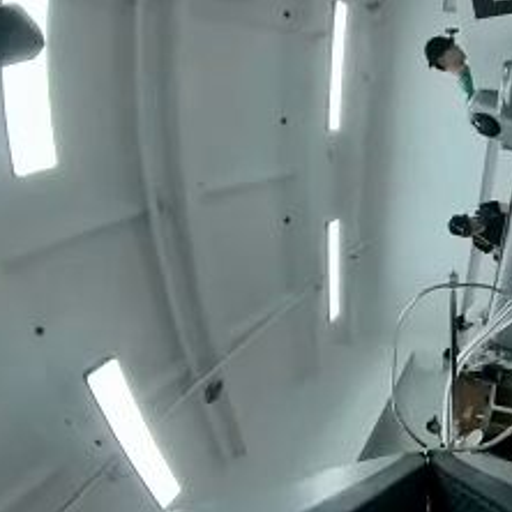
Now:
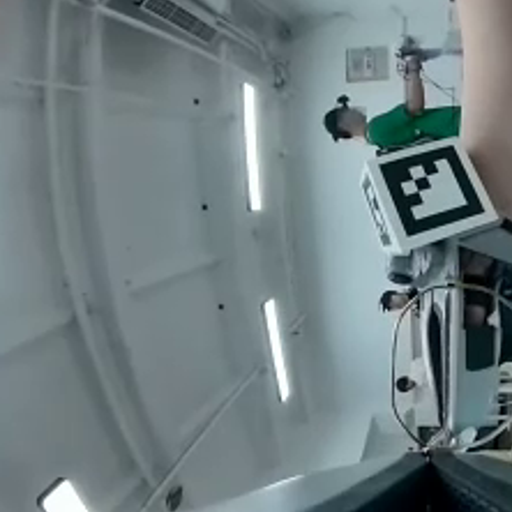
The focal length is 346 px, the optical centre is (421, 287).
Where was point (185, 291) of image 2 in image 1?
[255, 200]
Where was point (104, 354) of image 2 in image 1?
[170, 248]
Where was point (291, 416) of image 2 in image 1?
[336, 336]
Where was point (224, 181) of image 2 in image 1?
[306, 97]
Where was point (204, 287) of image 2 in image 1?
[273, 198]
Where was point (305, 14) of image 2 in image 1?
out of view
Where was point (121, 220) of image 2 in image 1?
[200, 123]
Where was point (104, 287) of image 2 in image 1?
[178, 185]
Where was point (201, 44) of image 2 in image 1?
out of view
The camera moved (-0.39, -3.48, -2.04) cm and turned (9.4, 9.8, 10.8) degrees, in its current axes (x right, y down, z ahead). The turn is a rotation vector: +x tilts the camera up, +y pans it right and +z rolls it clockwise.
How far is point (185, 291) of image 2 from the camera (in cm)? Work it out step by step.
Same point in image 1: (255, 200)
Lens distortion: too large to triangulate
Depth by eye ~ 319.0 cm
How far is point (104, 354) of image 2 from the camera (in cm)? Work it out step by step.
Same point in image 1: (170, 248)
Lens distortion: too large to triangulate
Depth by eye ~ 215.7 cm
